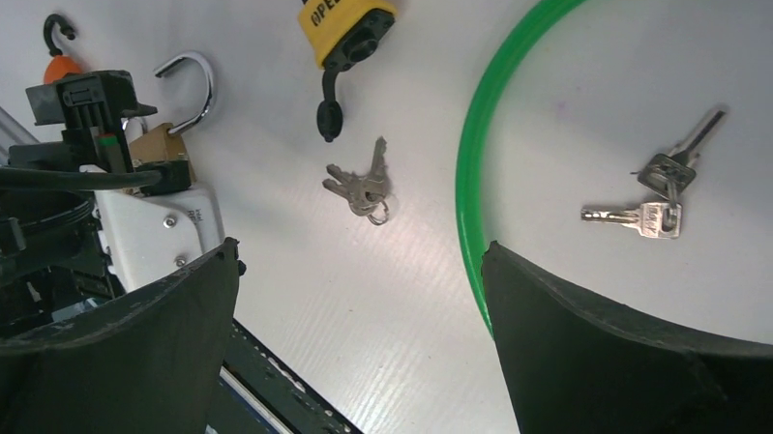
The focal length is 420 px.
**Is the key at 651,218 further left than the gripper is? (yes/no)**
No.

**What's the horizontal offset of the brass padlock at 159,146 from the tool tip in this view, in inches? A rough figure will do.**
Looks like 6 in to the left.

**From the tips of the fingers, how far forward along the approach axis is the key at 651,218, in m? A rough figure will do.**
Something like 0.03 m.

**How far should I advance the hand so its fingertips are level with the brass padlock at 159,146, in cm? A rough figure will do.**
Estimated 16 cm.

